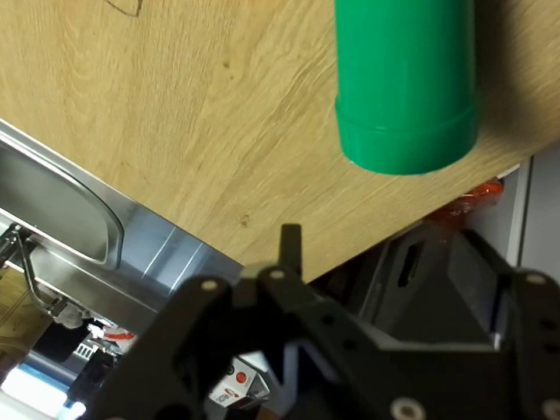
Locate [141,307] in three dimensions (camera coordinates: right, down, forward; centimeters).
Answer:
(-32.5, 22.8, 101.3)

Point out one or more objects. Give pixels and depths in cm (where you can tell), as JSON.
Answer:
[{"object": "cup", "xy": [405, 88], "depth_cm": 19.3}, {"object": "sink", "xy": [25, 168]}]

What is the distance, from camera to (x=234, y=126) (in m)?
0.368

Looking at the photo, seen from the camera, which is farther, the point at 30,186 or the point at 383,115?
the point at 30,186

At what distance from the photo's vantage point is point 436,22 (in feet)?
0.594

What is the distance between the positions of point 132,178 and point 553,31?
447 mm

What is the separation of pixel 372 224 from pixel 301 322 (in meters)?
0.320

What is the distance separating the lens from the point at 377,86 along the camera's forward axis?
19.7cm

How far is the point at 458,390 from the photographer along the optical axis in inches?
3.27

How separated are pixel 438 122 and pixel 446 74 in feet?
0.070

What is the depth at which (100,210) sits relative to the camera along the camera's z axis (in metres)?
0.658

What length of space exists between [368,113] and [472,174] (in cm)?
13.7

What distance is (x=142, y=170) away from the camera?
0.496m

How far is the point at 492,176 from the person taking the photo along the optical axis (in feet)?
0.973

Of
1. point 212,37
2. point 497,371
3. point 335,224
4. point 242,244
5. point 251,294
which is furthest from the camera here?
point 242,244

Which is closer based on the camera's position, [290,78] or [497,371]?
[497,371]

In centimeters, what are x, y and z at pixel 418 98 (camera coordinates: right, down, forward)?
(6.3, -5.1, 19.4)

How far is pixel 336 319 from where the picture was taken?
0.313ft
